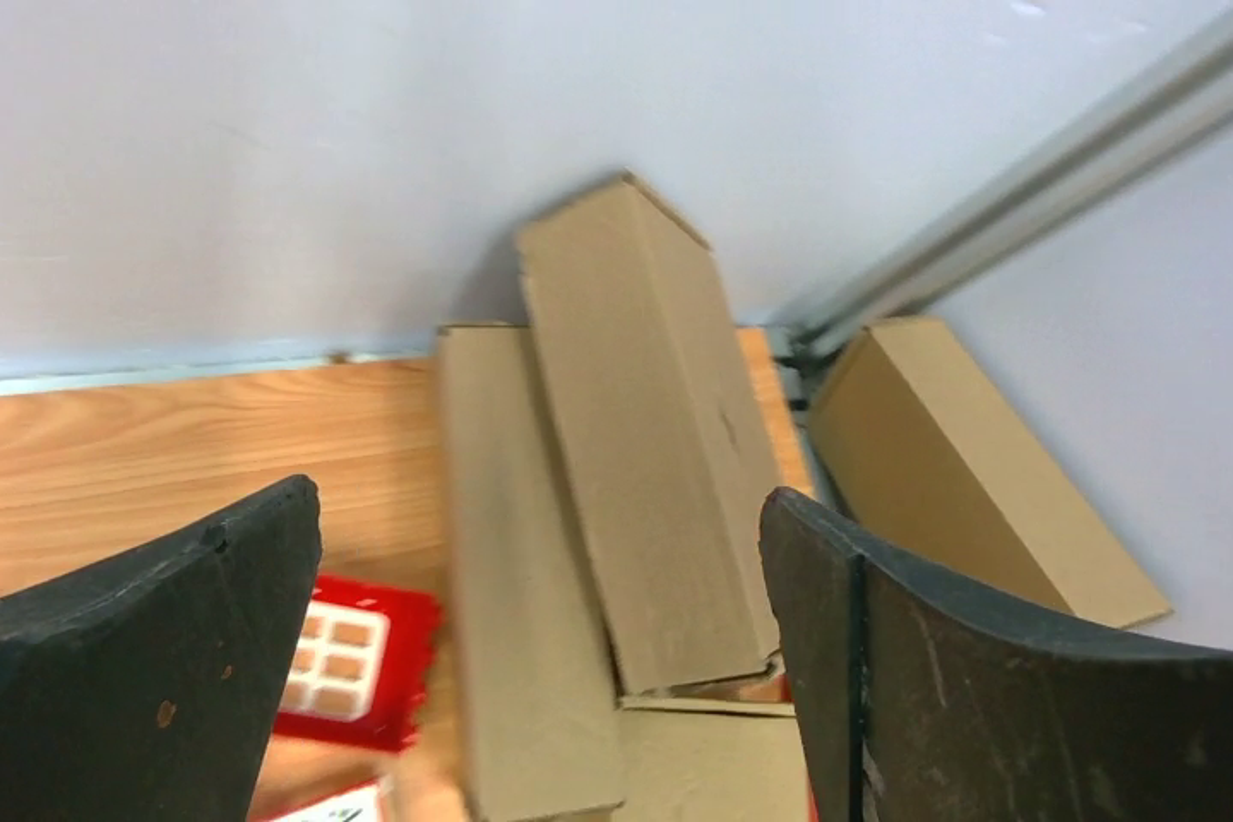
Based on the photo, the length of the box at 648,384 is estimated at 17.7 cm.
